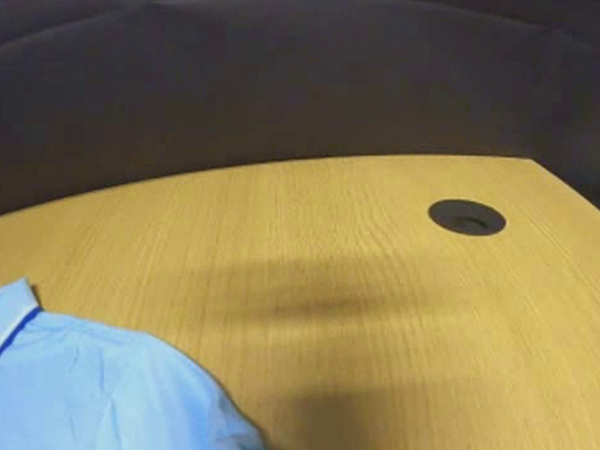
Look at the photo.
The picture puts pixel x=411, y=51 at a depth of 33.9 centimetres.
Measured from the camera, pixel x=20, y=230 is 37.2 centimetres away.
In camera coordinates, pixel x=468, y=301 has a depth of 23.5 centimetres.
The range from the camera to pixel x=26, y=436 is 15.1 centimetres.
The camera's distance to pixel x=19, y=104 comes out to 31.1 centimetres.
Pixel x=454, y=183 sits 37.0 centimetres from the camera.
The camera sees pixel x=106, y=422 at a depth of 15.9 centimetres.
